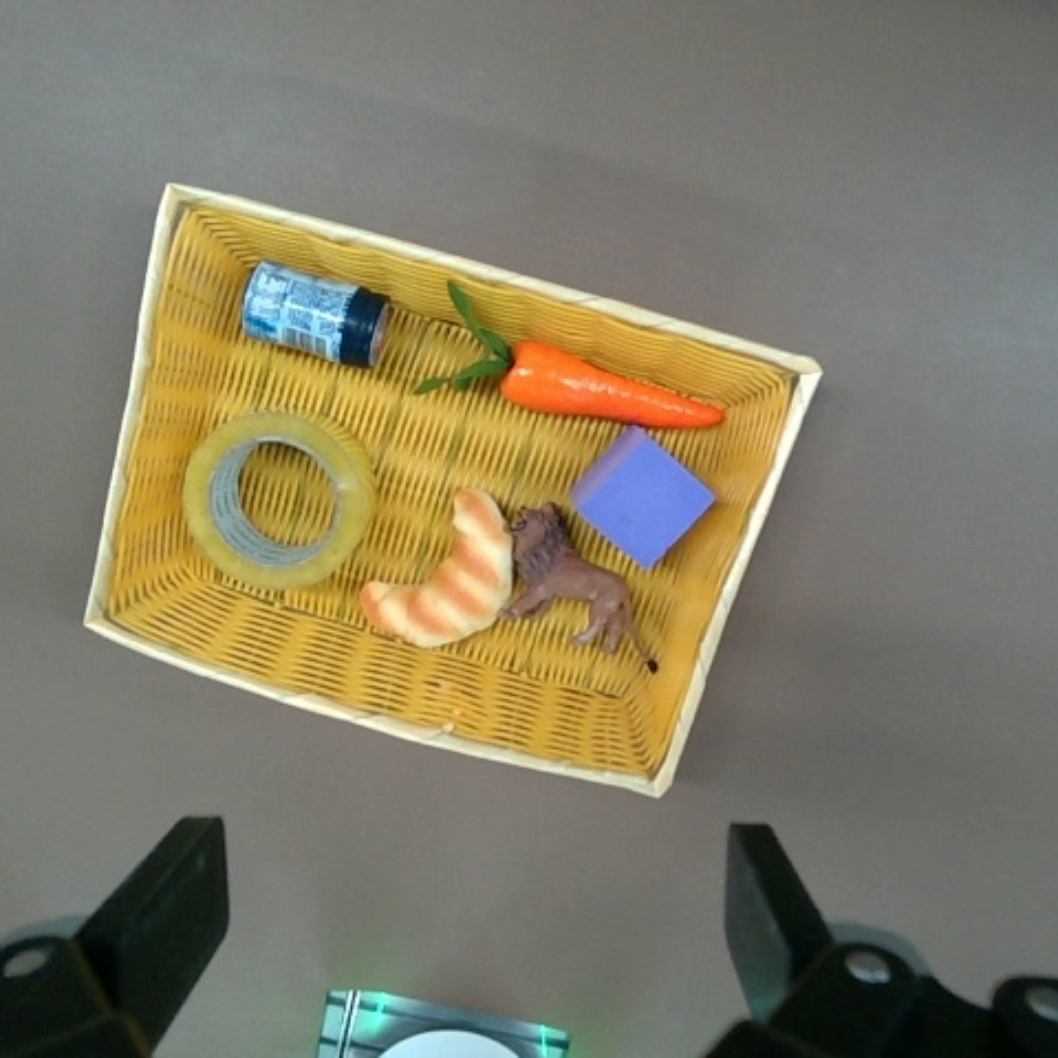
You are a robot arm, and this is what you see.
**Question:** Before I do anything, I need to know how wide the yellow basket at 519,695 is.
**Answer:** Roughly 38.5 cm.

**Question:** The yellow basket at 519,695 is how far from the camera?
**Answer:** Roughly 58.6 cm.

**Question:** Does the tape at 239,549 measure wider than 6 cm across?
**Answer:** Yep.

